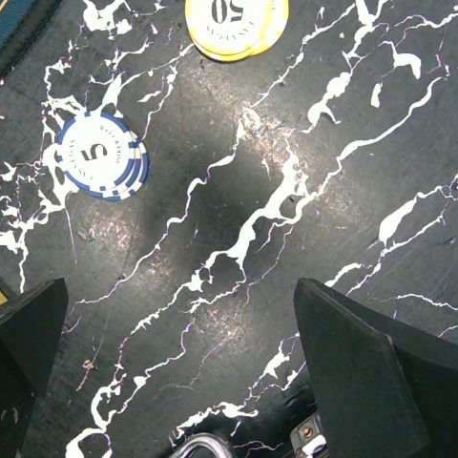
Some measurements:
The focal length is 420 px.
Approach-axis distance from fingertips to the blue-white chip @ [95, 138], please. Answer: roughly 89 mm
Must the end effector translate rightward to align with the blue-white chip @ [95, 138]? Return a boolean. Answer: false
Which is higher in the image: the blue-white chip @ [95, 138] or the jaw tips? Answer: the blue-white chip @ [95, 138]
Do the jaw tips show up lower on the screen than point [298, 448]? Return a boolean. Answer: false
